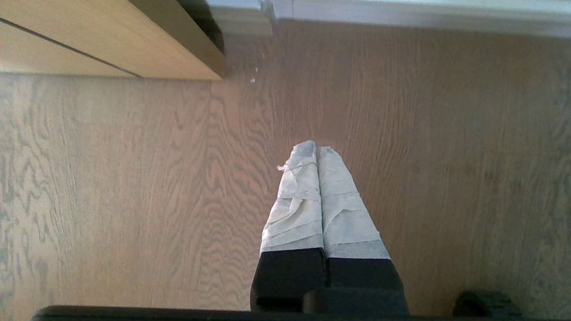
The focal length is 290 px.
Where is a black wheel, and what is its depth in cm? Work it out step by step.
Location: (478, 303)
Endpoints: (455, 303), (515, 305)
Span in pixels = sqrt((515 - 455)**2 + (305 - 303)**2) = 60 px
Actual span ~ 10.0 cm
Depth = focal length * actual span / span in pixels = 290 * 10.0 / 60 = 48.3 cm
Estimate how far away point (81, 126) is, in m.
0.54
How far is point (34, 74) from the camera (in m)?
0.51
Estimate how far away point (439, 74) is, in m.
0.52
